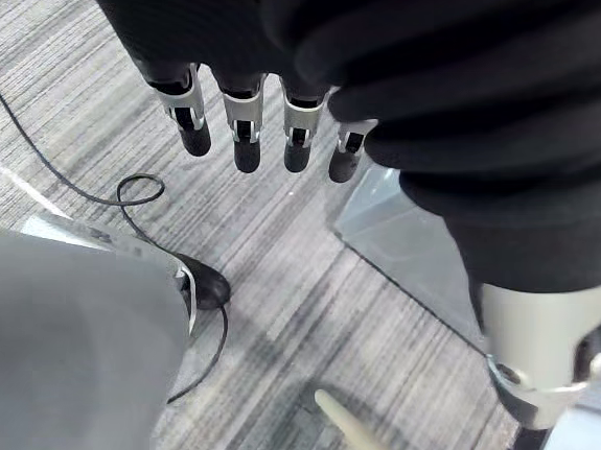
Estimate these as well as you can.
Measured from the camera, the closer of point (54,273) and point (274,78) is point (54,273).
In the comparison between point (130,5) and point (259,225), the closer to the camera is point (130,5).
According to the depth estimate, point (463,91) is 6.0 cm from the camera.
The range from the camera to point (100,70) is 56.7 cm.
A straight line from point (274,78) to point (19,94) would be 42.9 cm long.
